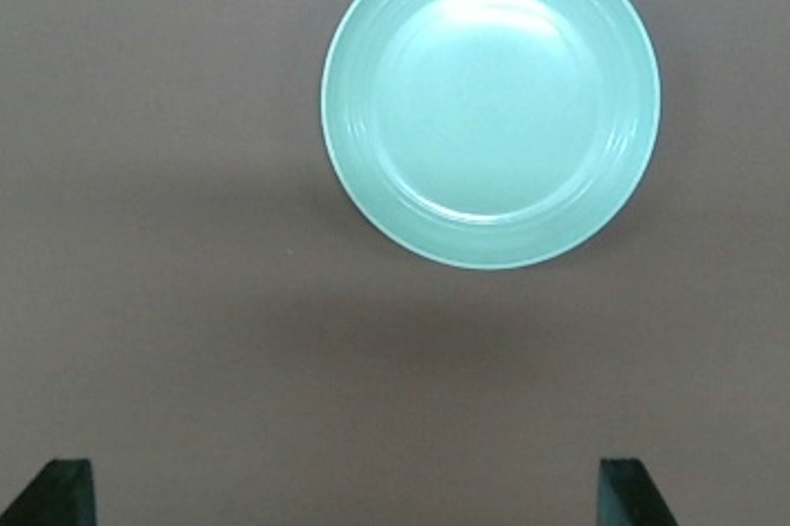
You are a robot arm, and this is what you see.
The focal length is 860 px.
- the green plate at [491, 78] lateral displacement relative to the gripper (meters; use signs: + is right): 0.063
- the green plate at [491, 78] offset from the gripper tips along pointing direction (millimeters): 358
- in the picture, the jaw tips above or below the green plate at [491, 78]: below
